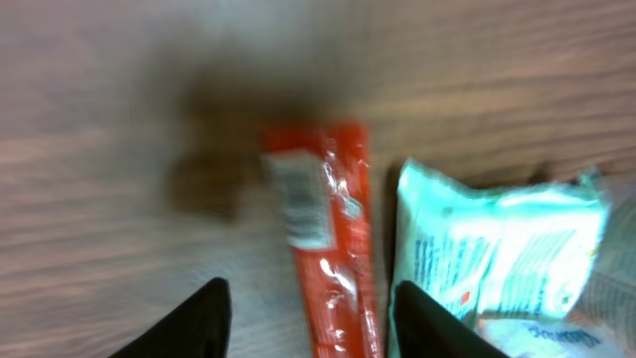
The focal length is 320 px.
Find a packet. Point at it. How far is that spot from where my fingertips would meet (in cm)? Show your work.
Where the fingertips would meet: pixel (314, 295), depth ~ 9.5 cm
Packet: pixel (498, 245), depth ~ 11.2 cm
Ahead = object depth - fingertip depth = 11.2 - 9.5 = 1.7 cm
Right of the fingertips ~ 6.4 cm
Down from the fingertips ~ -1.1 cm
Straight-line distance = sqrt(ahead**2 + right**2 + down**2) = sqrt(1.7**2 + 6.4**2 + (-1.1)**2) = 6.7 cm
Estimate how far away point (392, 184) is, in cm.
12.8
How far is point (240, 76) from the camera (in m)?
0.106
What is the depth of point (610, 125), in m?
0.141
